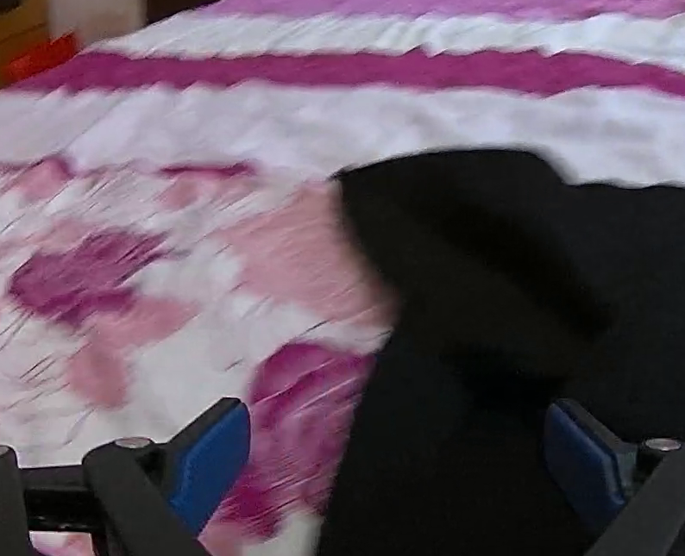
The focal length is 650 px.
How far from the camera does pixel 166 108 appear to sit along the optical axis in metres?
0.55

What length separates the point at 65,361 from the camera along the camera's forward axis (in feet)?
0.83

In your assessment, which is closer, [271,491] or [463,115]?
[271,491]

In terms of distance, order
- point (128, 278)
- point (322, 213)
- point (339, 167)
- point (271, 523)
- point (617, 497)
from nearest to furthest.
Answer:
point (617, 497), point (271, 523), point (128, 278), point (322, 213), point (339, 167)

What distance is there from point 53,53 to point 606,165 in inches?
94.81

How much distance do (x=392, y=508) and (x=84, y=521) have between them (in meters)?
0.11

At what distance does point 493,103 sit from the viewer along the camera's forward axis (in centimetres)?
49.4

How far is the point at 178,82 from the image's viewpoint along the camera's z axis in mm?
646

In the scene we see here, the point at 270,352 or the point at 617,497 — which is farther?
the point at 270,352

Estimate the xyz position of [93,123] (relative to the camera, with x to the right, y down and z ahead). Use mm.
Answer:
(-215, -130, 515)

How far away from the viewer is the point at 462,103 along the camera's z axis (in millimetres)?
499

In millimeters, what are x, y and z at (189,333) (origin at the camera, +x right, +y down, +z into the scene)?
(-62, 22, 257)

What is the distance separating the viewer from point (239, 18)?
1026mm

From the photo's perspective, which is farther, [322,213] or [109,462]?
[322,213]

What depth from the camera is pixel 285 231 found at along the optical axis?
1.084ft

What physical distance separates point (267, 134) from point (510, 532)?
13.83 inches

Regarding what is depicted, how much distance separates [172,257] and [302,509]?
0.525 feet

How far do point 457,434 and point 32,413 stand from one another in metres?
0.16

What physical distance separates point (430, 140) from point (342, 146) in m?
0.06

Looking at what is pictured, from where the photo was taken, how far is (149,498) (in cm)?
8.5

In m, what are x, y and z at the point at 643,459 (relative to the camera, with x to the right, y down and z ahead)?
(0.050, 0.031, 0.098)

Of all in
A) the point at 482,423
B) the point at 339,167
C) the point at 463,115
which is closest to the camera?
the point at 482,423

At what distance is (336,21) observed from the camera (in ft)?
3.07
